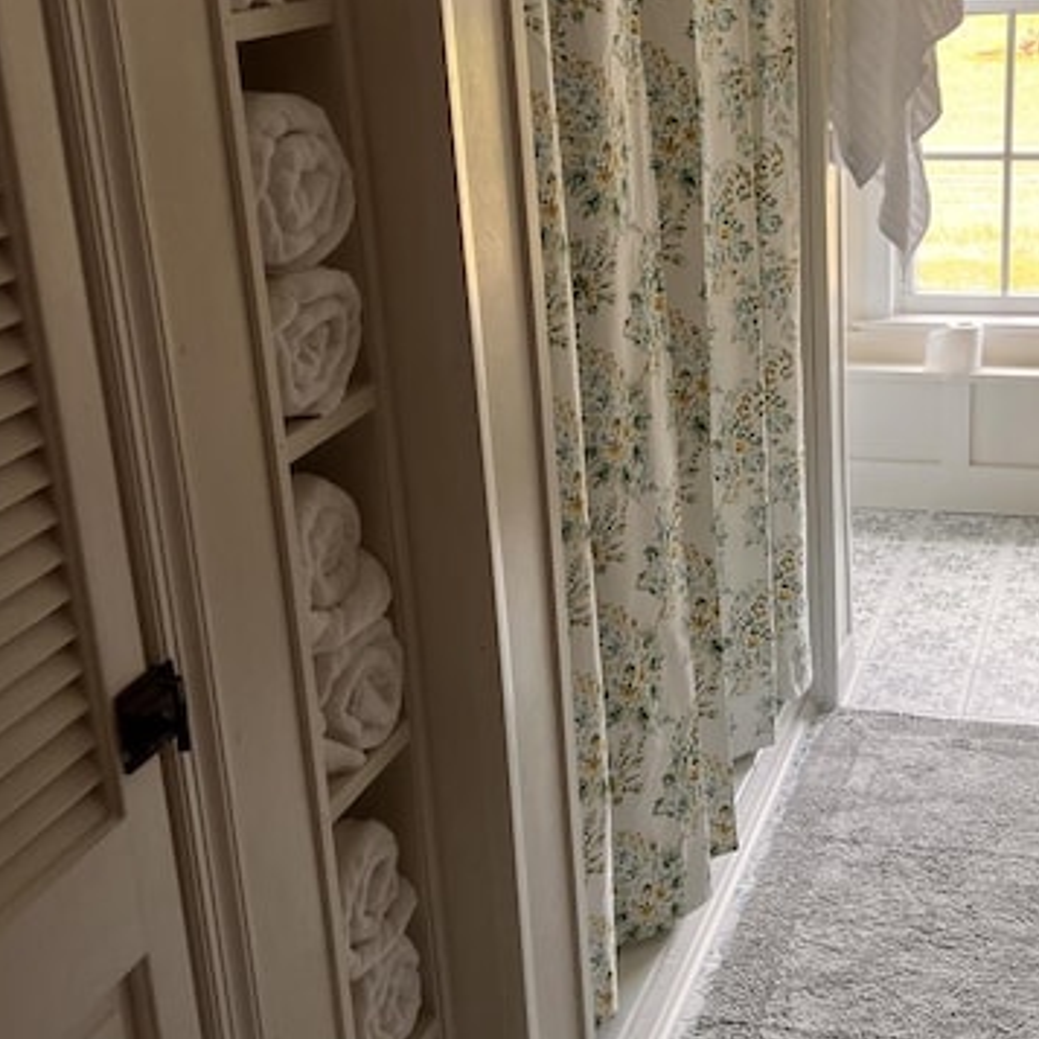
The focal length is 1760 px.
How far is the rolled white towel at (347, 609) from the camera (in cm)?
163.5
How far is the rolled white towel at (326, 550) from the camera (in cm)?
160.3
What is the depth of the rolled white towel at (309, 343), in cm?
153.6
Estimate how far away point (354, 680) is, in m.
1.658
